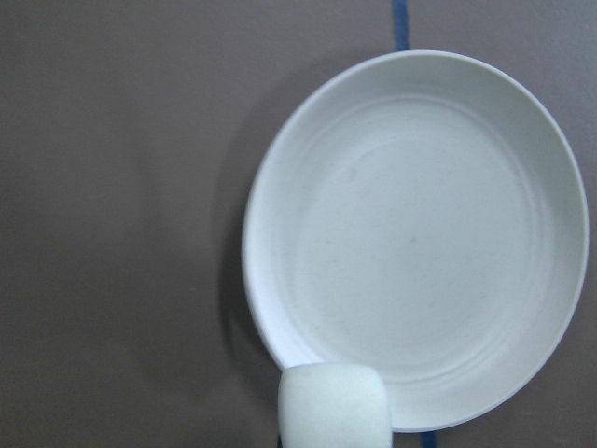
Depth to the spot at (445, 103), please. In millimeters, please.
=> approx. 253mm
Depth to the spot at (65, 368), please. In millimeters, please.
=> approx. 215mm
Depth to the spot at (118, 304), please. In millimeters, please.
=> approx. 221mm
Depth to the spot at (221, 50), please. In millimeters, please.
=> approx. 233mm
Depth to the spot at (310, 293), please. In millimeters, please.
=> approx. 240mm
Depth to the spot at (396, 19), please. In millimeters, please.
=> approx. 258mm
